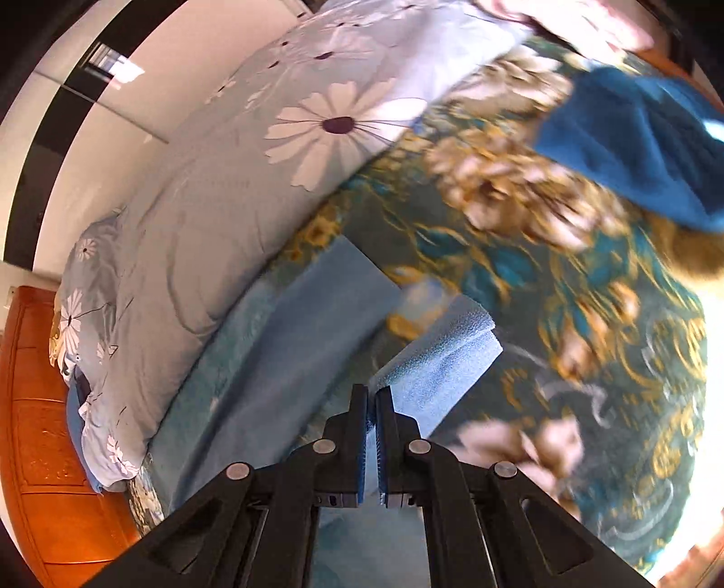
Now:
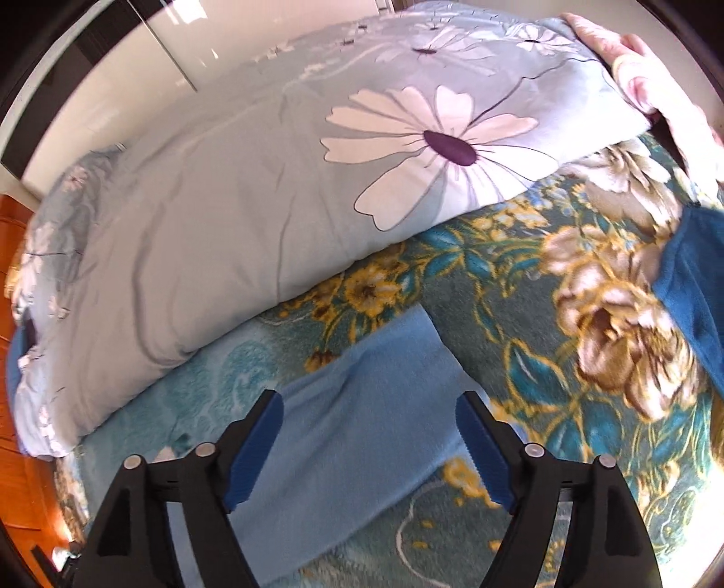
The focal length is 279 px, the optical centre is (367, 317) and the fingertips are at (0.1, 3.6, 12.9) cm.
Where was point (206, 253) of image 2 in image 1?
[213, 245]
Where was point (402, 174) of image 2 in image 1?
[314, 154]
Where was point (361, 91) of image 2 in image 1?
[283, 109]
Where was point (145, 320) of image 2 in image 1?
[182, 310]
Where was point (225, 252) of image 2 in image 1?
[225, 239]
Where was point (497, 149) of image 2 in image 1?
[373, 111]
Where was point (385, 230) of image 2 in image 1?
[313, 191]
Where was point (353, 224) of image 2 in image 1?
[293, 194]
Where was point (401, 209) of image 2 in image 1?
[318, 175]
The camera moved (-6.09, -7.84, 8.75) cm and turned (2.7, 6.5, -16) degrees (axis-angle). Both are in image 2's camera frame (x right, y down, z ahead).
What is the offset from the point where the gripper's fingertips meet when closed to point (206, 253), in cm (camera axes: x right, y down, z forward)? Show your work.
Match in image 1: (213, 245)
Lens distortion: too large to triangulate
Depth: about 21.0 cm
Right of the camera: about -14.1 cm
Down from the camera: about -5.7 cm
From the fingertips = (right, down, depth) - fingertips = (-14.1, -5.7, 21.0) - (0.1, 3.6, 12.9) = (-14.2, -9.3, 8.1) cm
Between the fingers? no
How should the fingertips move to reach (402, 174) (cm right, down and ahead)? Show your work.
Match in image 1: (314, 154)
Lens distortion: noticeable, but triangulation still works here
Without the rotation = (314, 154) rotated by (-2.7, -6.5, 16) degrees = (328, 156)
Parallax in x = 328 - 402 = -74 px
Pixels from centre = 328 - 367 = -39 px
Depth = (focal length * move right - pixels from centre * move ahead) / parallax = (279 * (-6.09) - (-39) * 8.75) / (-74) = (-1699.11 - (-341.25)) / (-74) = -1357.86 / (-74) = 18.3 cm
Right of the camera: about 2.5 cm
Down from the camera: about -10.4 cm
From the fingertips = (right, down, depth) - fingertips = (2.5, -10.4, 18.3) - (0.1, 3.6, 12.9) = (2.4, -14.0, 5.4) cm
Between the fingers? no
